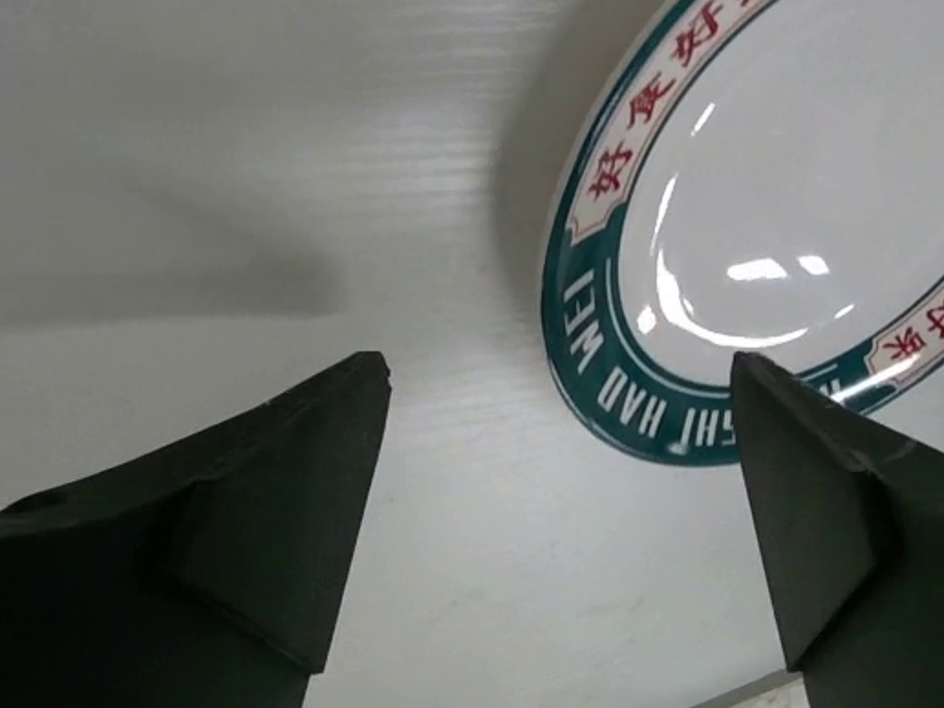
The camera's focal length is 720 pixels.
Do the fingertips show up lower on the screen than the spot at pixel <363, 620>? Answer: no
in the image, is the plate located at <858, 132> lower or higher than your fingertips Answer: higher
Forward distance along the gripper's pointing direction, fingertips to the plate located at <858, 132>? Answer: 2 in
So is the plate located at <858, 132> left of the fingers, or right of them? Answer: right
